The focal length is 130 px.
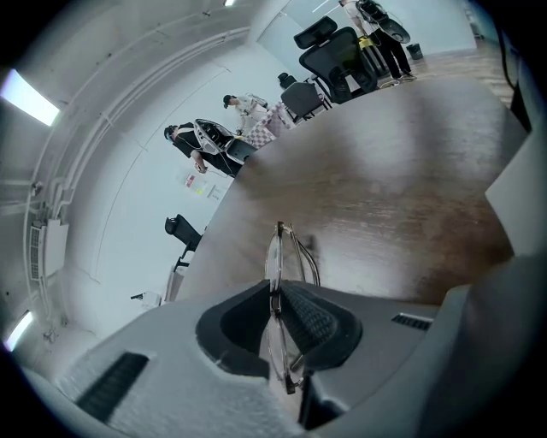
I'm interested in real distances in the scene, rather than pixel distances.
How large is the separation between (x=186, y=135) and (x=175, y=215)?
129.5 cm

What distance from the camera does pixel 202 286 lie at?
30.4 cm

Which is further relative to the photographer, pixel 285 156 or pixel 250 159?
pixel 250 159

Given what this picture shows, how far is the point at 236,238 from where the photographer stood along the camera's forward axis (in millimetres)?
280

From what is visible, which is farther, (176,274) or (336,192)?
(176,274)

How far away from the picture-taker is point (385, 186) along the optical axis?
0.099 meters

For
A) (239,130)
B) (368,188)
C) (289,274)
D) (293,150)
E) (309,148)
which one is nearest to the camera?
(368,188)

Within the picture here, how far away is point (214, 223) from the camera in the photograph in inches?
19.13

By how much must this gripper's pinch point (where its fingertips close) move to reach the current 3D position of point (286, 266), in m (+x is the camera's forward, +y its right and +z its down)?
(0.037, 0.008, 0.006)

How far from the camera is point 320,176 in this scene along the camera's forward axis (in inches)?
6.81

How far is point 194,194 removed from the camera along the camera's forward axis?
192.0 centimetres

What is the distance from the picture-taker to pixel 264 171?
0.349 metres

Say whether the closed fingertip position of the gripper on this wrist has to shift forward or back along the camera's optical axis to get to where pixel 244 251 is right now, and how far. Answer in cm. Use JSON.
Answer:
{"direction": "forward", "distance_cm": 11.7}

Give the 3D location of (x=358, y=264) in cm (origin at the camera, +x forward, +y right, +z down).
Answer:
(9.1, 6.9, 3.9)

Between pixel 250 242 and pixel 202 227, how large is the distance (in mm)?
2173

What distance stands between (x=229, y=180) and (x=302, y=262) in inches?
89.21

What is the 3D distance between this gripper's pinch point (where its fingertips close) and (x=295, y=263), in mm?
38

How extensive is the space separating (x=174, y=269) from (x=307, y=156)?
198.8cm

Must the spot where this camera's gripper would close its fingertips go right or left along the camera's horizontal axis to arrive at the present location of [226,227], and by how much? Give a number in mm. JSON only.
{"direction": "left", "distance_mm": 146}

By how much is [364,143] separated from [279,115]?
219.2cm

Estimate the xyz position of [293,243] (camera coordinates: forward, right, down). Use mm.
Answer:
(154, 25, 33)

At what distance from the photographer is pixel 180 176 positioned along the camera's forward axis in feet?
5.642

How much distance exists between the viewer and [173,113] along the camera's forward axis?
1532mm

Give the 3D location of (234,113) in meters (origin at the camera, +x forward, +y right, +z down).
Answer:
(2.086, -0.757, -2.021)

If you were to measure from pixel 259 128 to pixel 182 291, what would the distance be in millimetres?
1915

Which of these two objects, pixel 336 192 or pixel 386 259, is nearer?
pixel 386 259

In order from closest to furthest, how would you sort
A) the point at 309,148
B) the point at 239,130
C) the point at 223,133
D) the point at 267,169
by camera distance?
the point at 309,148
the point at 267,169
the point at 223,133
the point at 239,130
